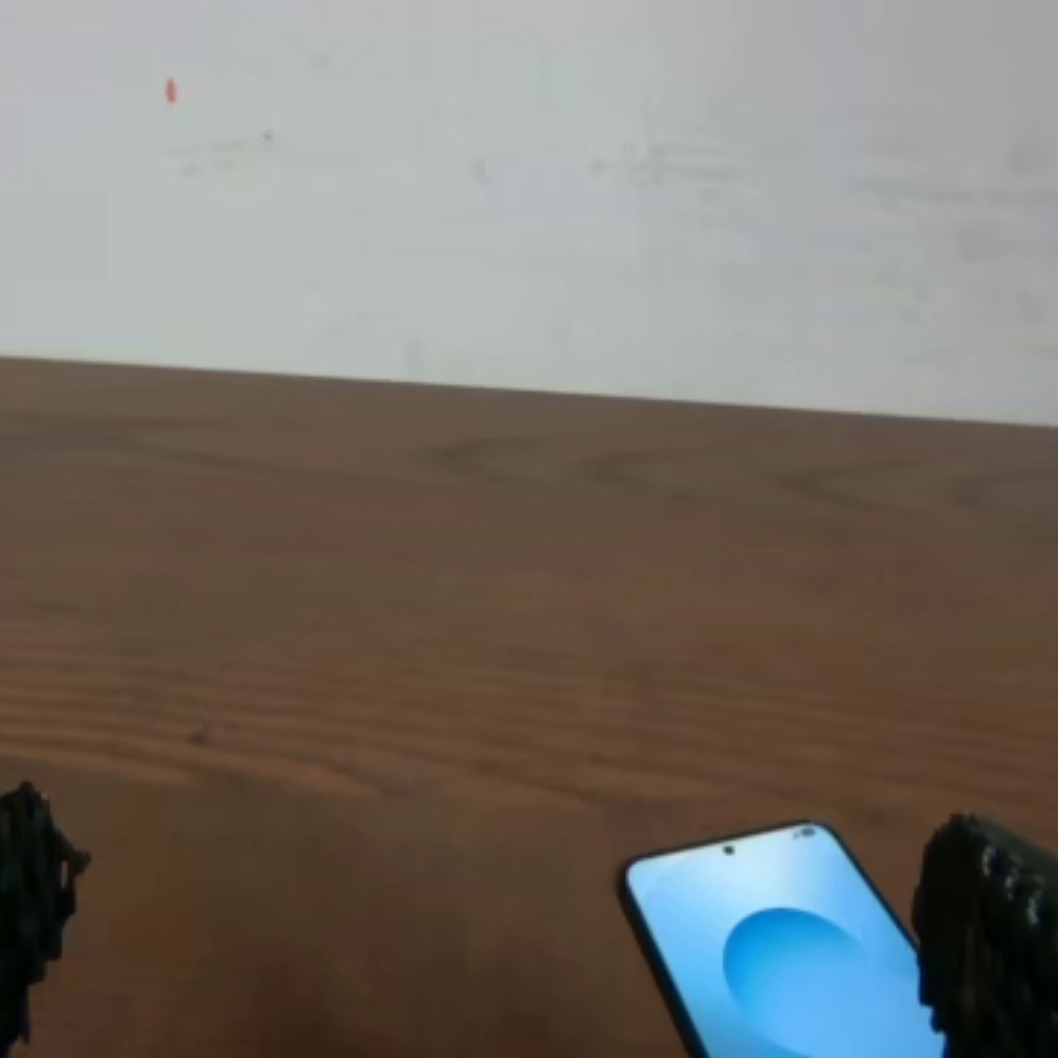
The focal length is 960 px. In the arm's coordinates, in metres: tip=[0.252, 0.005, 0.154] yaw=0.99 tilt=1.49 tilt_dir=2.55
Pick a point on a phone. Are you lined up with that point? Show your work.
Phone: at (780, 956)
Going straight down, the gripper lands: below the picture
Offset right in the picture ≈ 0.092 m
Offset up in the picture ≈ 0.104 m
Picture right, in the arm's axes = (cos(yaw), sin(yaw)) = (cos(0.99), sin(0.99)) = (0.549, 0.836)
Picture up, in the arm's axes = (-sin(yaw), cos(yaw)) = (-0.836, 0.549)
Move = offset right · picture right + offset up · picture up = 0.092 · (0.549, 0.836) + 0.104 · (-0.836, 0.549) = (-0.036, 0.134) m
Target = tip + move = (0.252, 0.005) + (-0.036, 0.134) = (0.216, 0.139) m
Length of the move = √((-0.036)² + 0.134²) = 0.139 m
Lined up (within 0.02 m)? 0.139 ≥ 0.02, so no
